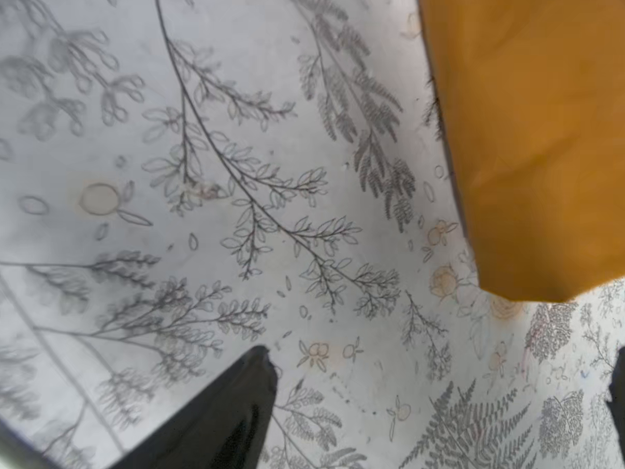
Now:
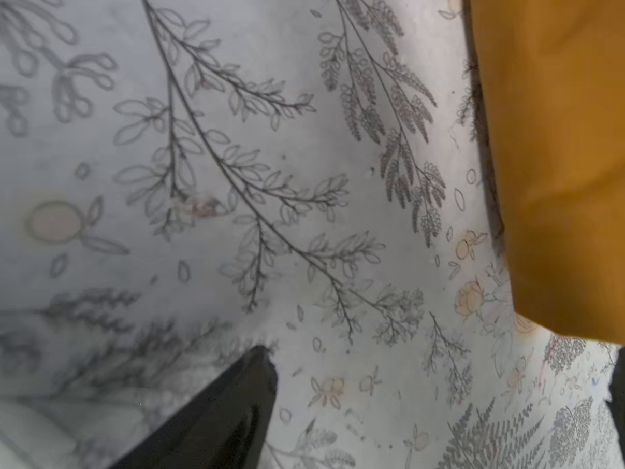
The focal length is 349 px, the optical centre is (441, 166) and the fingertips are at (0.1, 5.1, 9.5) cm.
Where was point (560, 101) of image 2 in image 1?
[495, 98]
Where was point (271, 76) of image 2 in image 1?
[260, 89]
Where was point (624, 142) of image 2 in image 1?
[555, 131]
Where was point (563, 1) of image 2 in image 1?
[494, 18]
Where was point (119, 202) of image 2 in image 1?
[145, 186]
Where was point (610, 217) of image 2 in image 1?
[541, 193]
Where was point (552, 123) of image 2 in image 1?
[490, 118]
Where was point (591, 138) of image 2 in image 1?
[524, 128]
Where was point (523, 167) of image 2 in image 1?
[470, 156]
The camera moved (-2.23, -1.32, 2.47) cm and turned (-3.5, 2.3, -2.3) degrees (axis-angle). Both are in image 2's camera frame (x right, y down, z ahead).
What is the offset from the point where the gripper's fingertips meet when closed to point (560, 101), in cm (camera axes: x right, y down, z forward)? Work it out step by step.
In image 1: (495, 98)
Lens distortion: small
Without the rotation = (495, 98) rotated by (3.5, -2.3, 2.3) degrees = (485, 78)
Disparity in x = 485 - 560 = -75 px
Pixels from centre = 485 - 441 = 44 px
Depth = (focal length * move right - pixels from centre * move ahead) / disparity = (349 * (-2.23) - 44 * 2.47) / (-75) = (-778.27 - 108.68) / (-75) = -886.95 / (-75) = 11.8 cm
Right of the camera = (x - centre x) * depth / focal length = (560 - 441) * 11.8 / 349 = 4.0 cm
Down from the camera = (y - centre y) * depth / focal length = (101 - 166) * 11.8 / 349 = -2.2 cm
Offset = (right, down, depth) - fingertips = (4.0, -2.2, 11.8) - (0.1, 5.1, 9.5) = (3.9, -7.3, 2.3) cm
If I closed now, would that point be between the fingertips? no
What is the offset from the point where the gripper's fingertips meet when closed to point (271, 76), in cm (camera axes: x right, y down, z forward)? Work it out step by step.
In image 1: (260, 89)
Lens distortion: small
Without the rotation = (260, 89) rotated by (3.5, -2.3, 2.3) degrees = (242, 57)
Disparity in x = 242 - 271 = -29 px
Pixels from centre = 242 - 441 = -199 px
Depth = (focal length * move right - pixels from centre * move ahead) / disparity = (349 * (-2.23) - (-199) * 2.47) / (-29) = (-778.27 - (-491.53)) / (-29) = -286.74 / (-29) = 9.9 cm
Right of the camera = (x - centre x) * depth / focal length = (271 - 441) * 9.9 / 349 = -4.8 cm
Down from the camera = (y - centre y) * depth / focal length = (76 - 166) * 9.9 / 349 = -2.6 cm
Offset = (right, down, depth) - fingertips = (-4.8, -2.6, 9.9) - (0.1, 5.1, 9.5) = (-4.9, -7.7, 0.4) cm
If I closed now, would that point be between the fingertips? no
